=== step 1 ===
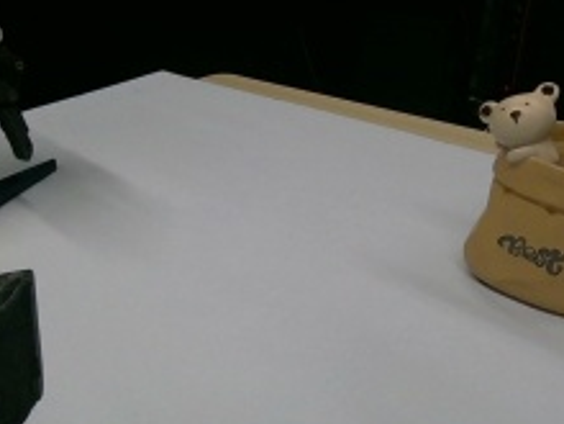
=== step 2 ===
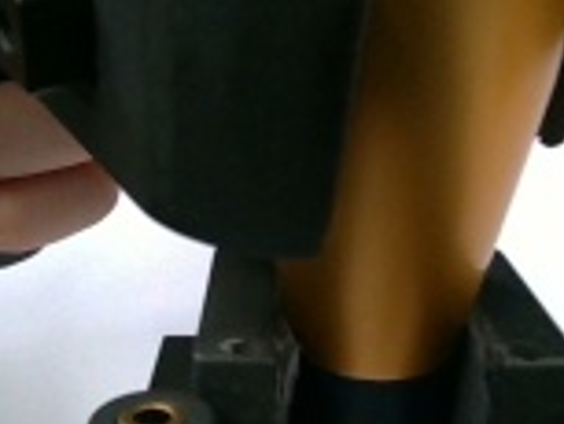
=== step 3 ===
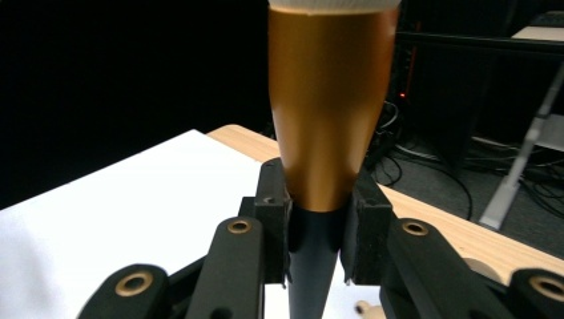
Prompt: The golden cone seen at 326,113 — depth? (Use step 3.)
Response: 5.7 cm

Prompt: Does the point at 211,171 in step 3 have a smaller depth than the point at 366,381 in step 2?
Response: no

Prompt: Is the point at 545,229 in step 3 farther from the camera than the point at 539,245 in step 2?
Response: yes

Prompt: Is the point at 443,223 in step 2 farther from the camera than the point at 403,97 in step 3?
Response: no

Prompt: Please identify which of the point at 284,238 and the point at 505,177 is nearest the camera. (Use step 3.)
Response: the point at 284,238

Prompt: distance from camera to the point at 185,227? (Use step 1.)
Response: 37.0 cm

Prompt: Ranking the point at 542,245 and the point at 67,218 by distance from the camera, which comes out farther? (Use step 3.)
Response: the point at 542,245

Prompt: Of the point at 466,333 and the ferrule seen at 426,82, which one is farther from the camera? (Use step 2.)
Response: the point at 466,333

